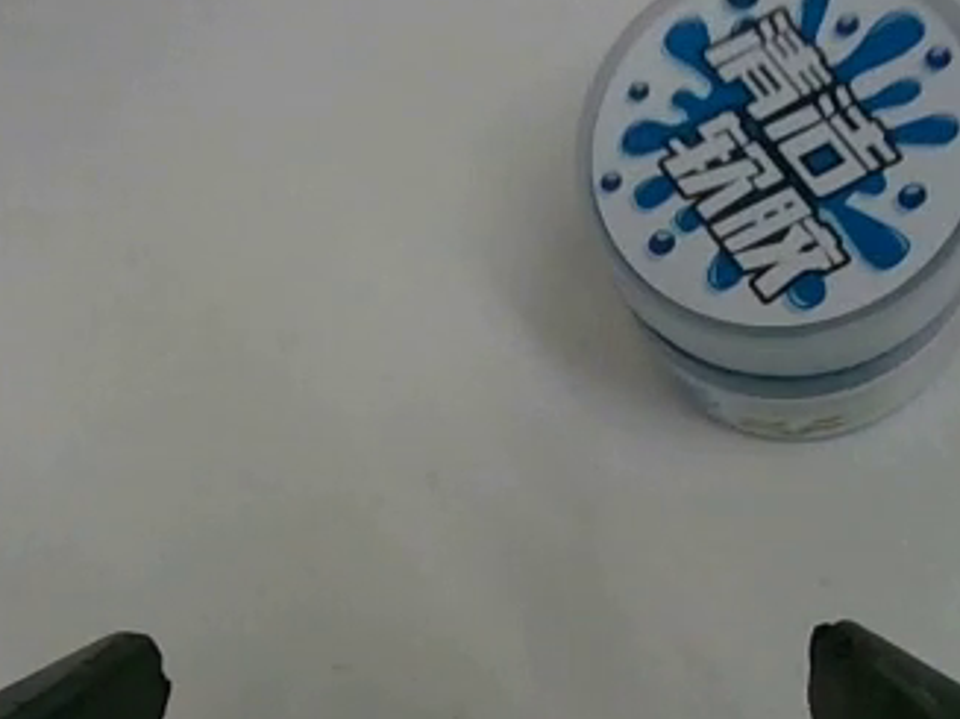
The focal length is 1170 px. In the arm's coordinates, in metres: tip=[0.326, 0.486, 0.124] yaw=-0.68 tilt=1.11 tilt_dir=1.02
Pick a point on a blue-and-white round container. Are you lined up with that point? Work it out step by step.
Blue-and-white round container: pixel (791, 118)
Spot straight below the gripper: (617, 691)
Error right in the image ≈ 0.043 m
Error up in the image ≈ 0.079 m
Image right, in the arm's axes = (cos(yaw), sin(yaw)) = (cos(-0.68), sin(-0.68)) = (0.778, -0.629)
Image up, in the arm's axes = (-sin(yaw), cos(yaw)) = (0.629, 0.778)
Move = error right × image right + error up × image up = 0.043 × (0.778, -0.629) + 0.079 × (0.629, 0.778) = (0.083, 0.034) m
Target = tip + move = (0.326, 0.486) + (0.083, 0.034) = (0.409, 0.520) m
Distance to move = √(0.083² + 0.034²) = 0.090 m
Lined up (within 0.02 m)? 0.090 ≥ 0.02, so no
